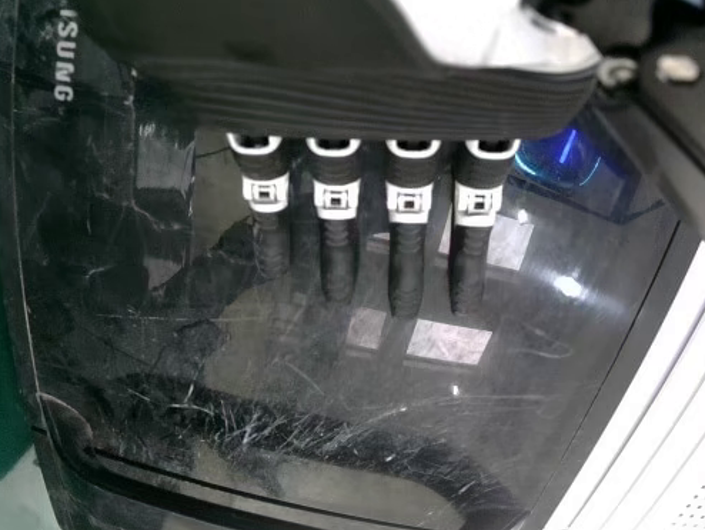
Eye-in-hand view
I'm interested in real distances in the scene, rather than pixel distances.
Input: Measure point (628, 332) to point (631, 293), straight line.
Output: ~1.6 cm.
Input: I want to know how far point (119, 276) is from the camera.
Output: ~20.0 cm.
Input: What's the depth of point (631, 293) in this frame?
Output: ~18.0 cm.
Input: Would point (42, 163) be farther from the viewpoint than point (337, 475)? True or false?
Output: False.
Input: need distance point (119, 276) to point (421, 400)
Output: ~12.5 cm.
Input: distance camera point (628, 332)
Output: ~18.6 cm.
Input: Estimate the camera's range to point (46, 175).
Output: ~18.4 cm.
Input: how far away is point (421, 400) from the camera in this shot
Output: ~21.0 cm.
